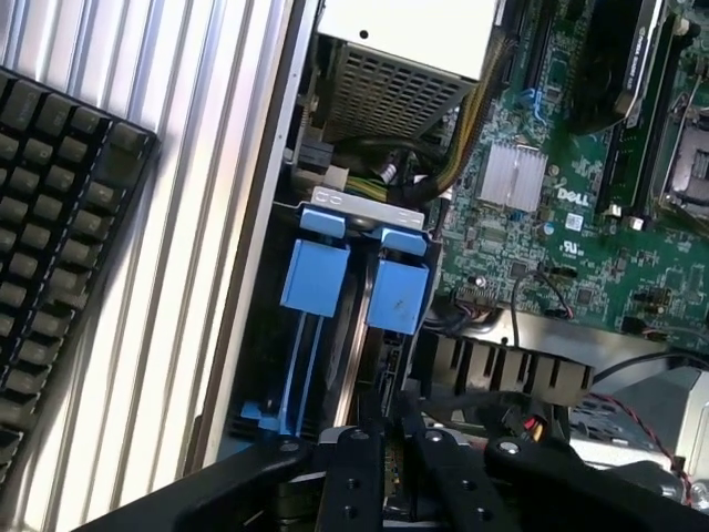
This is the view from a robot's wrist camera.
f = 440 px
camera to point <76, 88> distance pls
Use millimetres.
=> 297 mm
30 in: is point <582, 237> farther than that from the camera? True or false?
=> False
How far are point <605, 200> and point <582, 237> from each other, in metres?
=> 0.032 m
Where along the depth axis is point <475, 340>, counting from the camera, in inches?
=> 10.2 in
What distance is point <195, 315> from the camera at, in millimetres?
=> 315 mm
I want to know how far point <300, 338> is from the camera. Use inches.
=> 7.6 in
